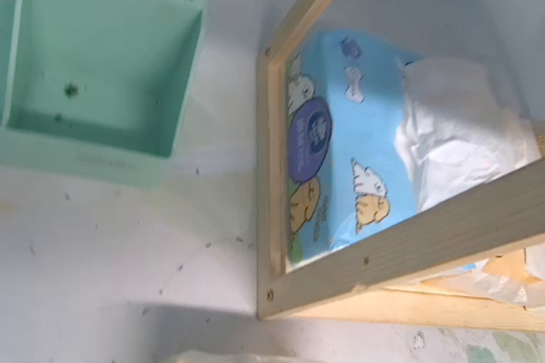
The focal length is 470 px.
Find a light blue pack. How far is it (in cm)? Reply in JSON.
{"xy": [349, 187], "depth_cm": 25.6}
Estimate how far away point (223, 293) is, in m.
0.29
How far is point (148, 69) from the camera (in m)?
0.28
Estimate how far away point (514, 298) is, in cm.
31.0
